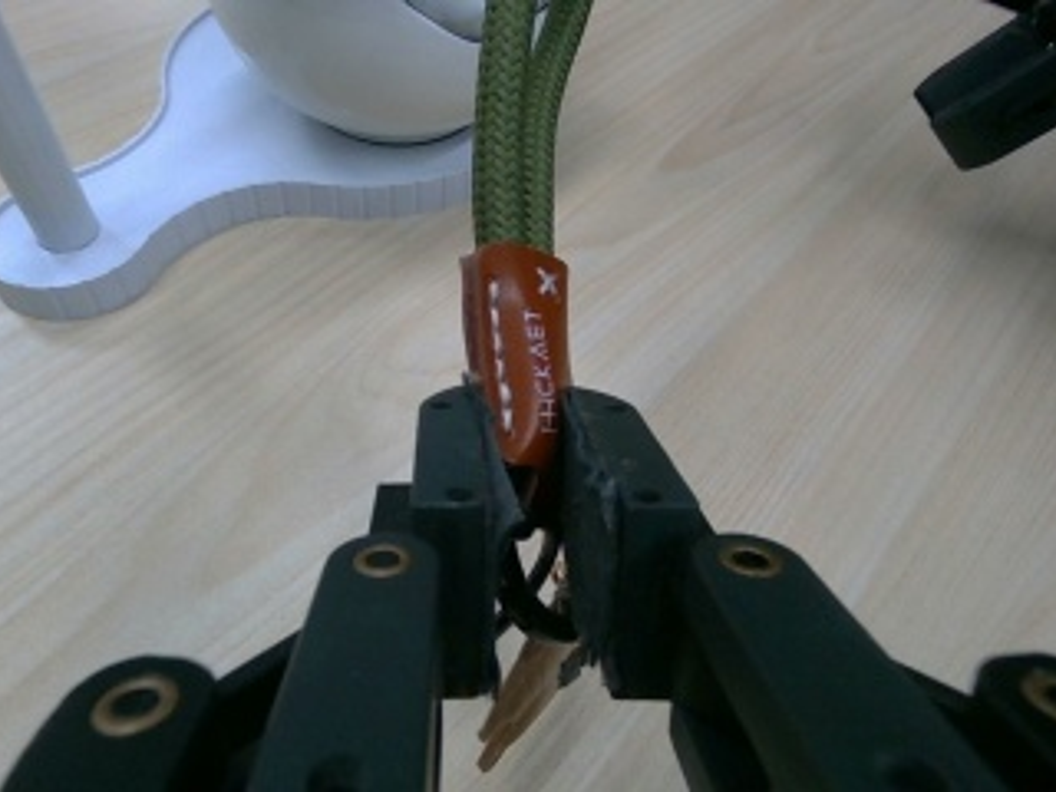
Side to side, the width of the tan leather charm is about 14 millimetres.
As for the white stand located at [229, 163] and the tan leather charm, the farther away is the white stand.
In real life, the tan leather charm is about 31 millimetres long.
